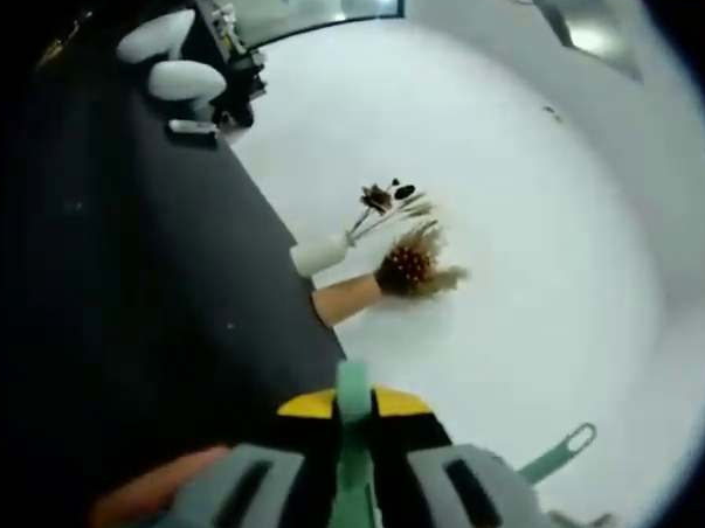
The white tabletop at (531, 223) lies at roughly 67cm from the camera.
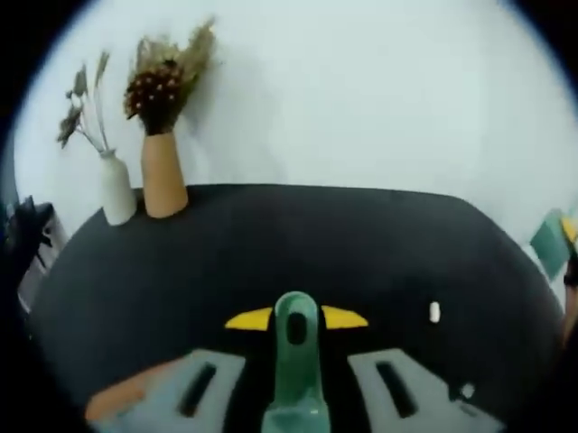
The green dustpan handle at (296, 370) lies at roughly 8cm from the camera.
